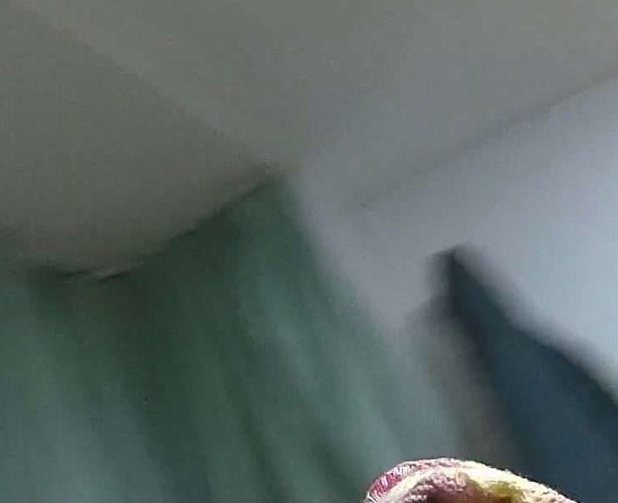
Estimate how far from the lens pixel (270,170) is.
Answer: 1.660 m
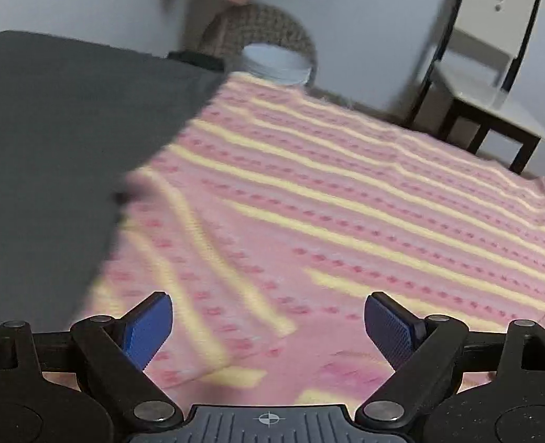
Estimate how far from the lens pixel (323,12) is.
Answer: 1.396 m
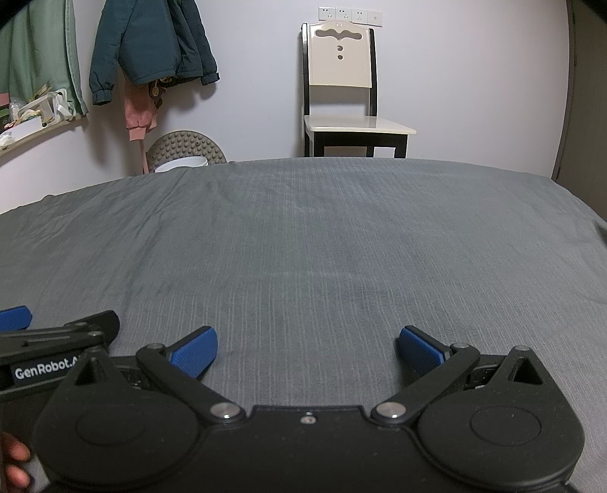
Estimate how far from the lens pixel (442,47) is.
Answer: 1.106 m
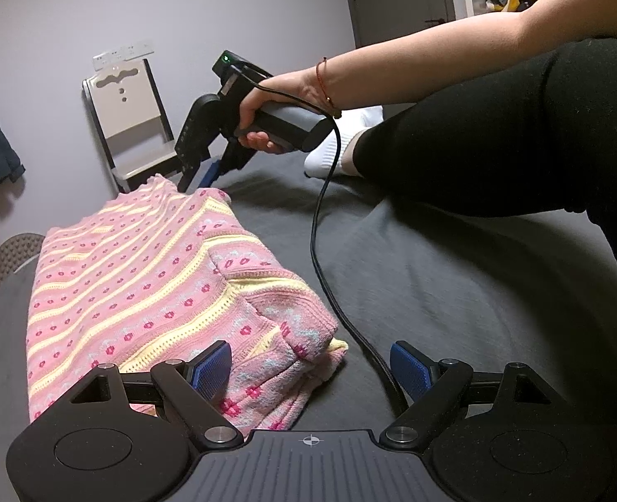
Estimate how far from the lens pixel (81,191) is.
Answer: 1.245 m
